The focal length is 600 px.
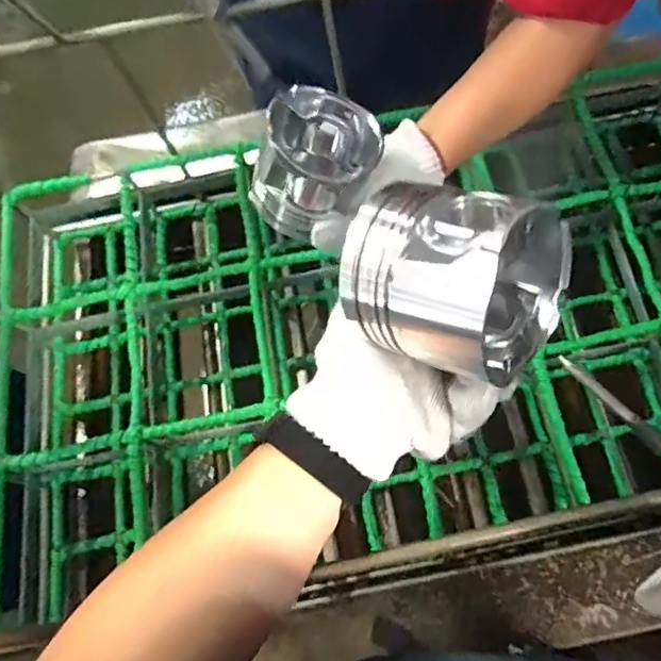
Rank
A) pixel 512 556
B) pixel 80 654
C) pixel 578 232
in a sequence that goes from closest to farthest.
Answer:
1. pixel 80 654
2. pixel 512 556
3. pixel 578 232

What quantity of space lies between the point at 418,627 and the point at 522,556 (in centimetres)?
11.8

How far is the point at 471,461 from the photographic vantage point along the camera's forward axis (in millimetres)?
612

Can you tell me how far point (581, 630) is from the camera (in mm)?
515

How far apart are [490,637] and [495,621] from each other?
0.01 metres

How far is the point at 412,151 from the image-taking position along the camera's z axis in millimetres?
537

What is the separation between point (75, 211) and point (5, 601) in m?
0.45

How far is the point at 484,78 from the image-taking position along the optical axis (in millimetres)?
516

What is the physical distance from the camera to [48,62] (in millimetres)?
1961

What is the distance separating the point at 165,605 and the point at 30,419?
44.6cm

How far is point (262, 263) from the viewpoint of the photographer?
25.04 inches

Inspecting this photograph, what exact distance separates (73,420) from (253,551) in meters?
0.47

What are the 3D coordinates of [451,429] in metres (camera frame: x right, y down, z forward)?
(0.074, 0.059, 0.349)

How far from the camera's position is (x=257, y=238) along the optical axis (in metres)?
0.65

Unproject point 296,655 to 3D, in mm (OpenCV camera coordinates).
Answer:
(-28, 292, 537)

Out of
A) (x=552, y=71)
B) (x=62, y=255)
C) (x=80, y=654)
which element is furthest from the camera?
(x=62, y=255)

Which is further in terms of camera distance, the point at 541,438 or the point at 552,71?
the point at 541,438

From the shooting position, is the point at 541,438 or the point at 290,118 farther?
the point at 541,438

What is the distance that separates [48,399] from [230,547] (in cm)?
47.5

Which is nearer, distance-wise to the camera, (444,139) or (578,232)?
(444,139)

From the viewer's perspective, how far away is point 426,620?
54.4 cm

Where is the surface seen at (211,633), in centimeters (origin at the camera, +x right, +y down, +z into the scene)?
(-5.9, 15.4, 30.8)

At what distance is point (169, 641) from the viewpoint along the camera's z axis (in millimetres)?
304
